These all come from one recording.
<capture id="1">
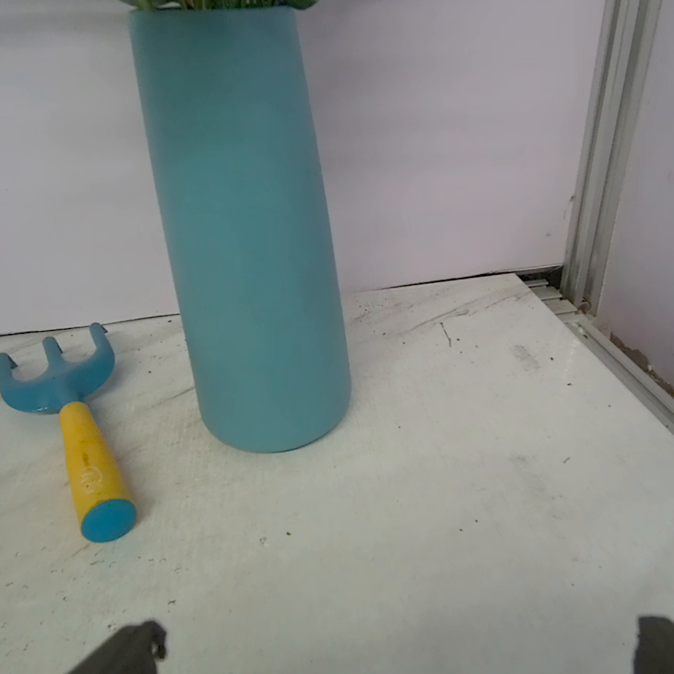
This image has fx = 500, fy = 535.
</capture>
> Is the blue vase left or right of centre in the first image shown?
left
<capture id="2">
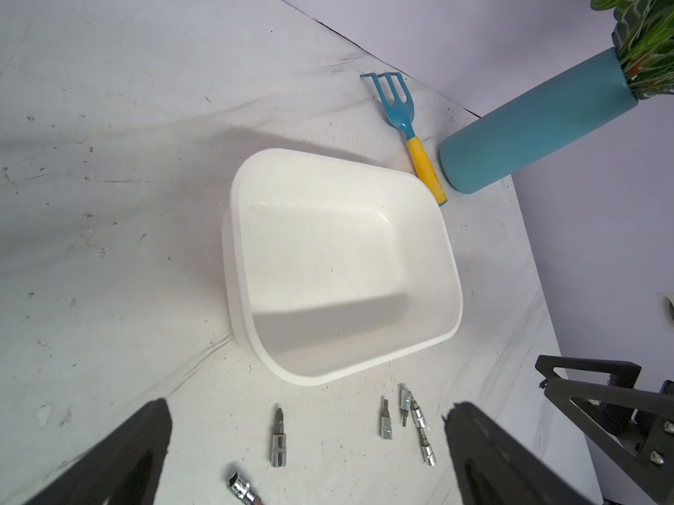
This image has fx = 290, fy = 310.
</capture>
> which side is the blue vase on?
right
